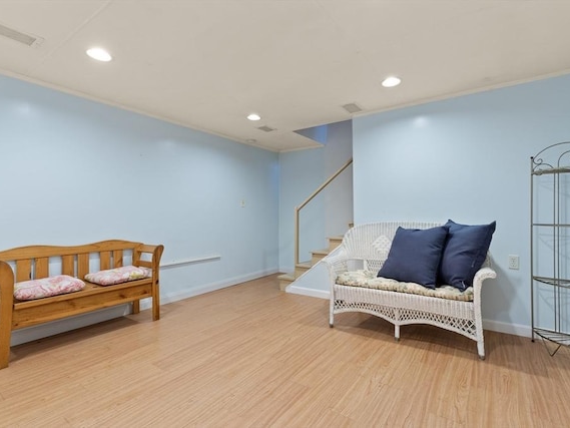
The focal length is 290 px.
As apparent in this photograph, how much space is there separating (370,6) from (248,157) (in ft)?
11.0

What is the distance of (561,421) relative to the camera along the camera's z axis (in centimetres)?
145

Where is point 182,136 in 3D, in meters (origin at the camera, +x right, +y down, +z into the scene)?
(-1.31, -0.99, 3.84)

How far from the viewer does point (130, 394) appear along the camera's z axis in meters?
1.77

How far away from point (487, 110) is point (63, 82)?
3854 millimetres

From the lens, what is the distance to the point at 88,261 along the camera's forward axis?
2.90 meters

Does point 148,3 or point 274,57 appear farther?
point 274,57

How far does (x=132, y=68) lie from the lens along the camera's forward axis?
2.40 m

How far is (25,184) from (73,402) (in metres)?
1.86

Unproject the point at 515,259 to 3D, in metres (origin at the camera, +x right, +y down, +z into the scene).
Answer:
(2.05, 0.40, 2.56)

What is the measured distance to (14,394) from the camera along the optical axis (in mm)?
1793

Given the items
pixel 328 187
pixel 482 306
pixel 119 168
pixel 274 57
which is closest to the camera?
pixel 274 57

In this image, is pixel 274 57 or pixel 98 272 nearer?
pixel 274 57

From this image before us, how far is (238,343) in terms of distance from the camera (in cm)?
244

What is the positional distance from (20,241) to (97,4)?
6.57ft

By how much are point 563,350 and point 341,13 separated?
2.90m

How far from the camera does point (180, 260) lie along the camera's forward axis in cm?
379

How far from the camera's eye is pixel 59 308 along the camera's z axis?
2.34 m

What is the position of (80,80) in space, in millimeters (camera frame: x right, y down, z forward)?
(-1782, -1164, 2623)

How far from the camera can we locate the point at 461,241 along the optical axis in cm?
237

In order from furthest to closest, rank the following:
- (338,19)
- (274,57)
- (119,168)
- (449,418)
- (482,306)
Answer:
1. (119,168)
2. (482,306)
3. (274,57)
4. (338,19)
5. (449,418)

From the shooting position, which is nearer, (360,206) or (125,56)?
(125,56)

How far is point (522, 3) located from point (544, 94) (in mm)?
1231
